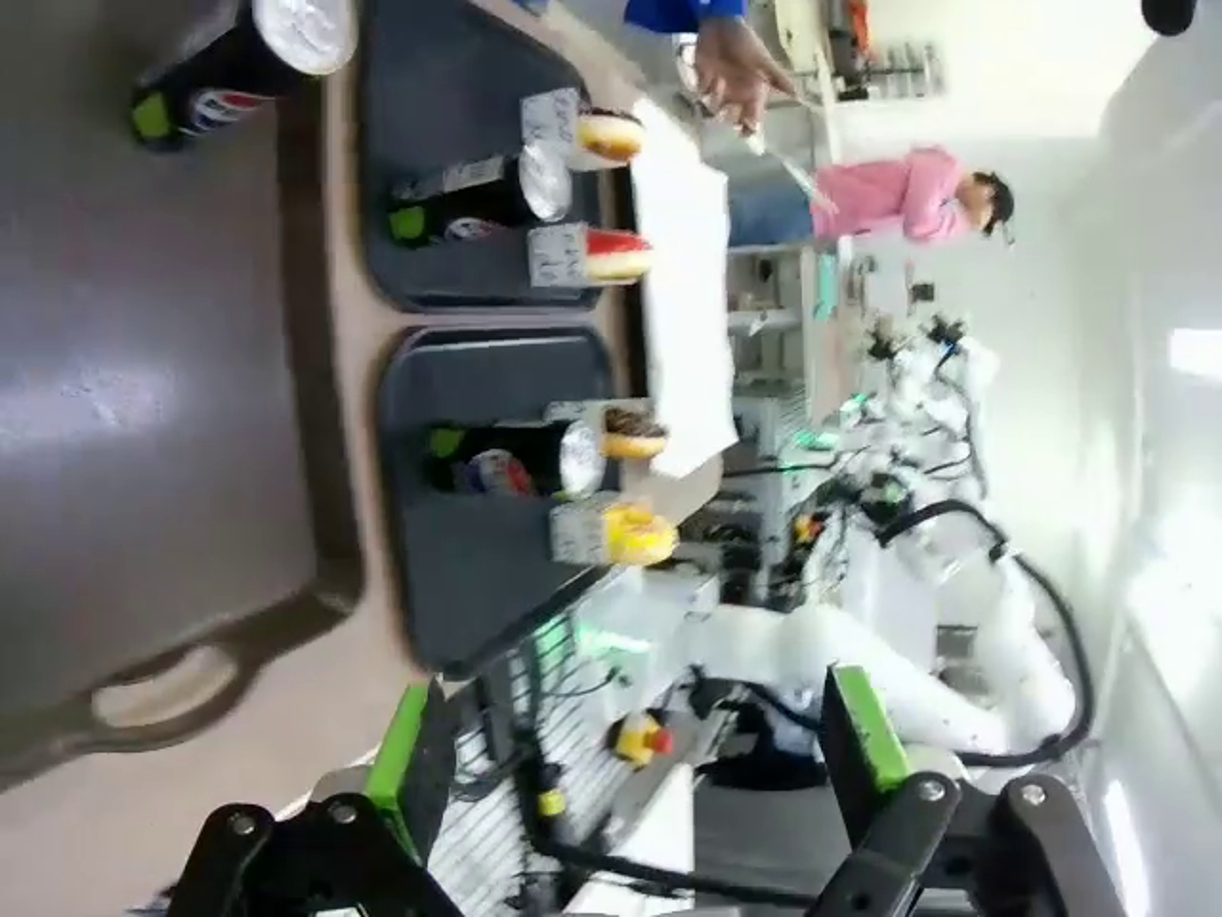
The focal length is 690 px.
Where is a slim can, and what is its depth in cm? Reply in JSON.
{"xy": [520, 459], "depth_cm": 47.4}
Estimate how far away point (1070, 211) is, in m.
3.312
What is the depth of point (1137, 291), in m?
3.176
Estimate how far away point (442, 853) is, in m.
0.710
